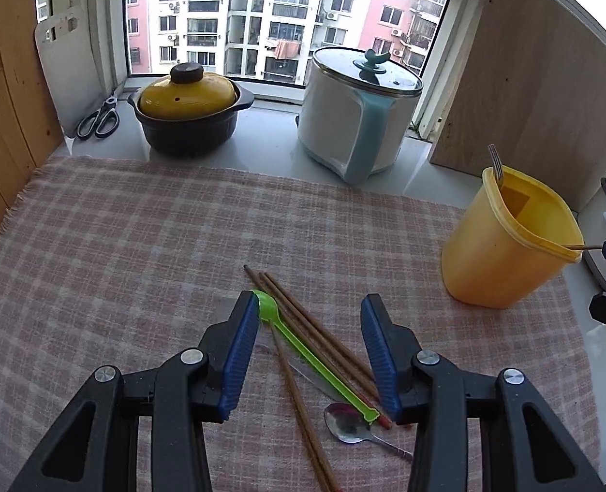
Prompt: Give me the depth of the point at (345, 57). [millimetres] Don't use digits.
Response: Three hundred seventy-two millimetres

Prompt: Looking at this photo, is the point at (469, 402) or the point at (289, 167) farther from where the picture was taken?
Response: The point at (289, 167)

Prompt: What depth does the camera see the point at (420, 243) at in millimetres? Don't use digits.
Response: Three hundred seventy-five millimetres

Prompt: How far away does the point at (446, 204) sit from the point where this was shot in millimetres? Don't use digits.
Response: Four hundred thirty-nine millimetres

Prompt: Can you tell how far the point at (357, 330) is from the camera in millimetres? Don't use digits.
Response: Two hundred ninety-three millimetres

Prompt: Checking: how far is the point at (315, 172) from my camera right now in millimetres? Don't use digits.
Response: Four hundred thirty-one millimetres

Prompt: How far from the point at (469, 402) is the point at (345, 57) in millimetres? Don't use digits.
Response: Four hundred forty-four millimetres

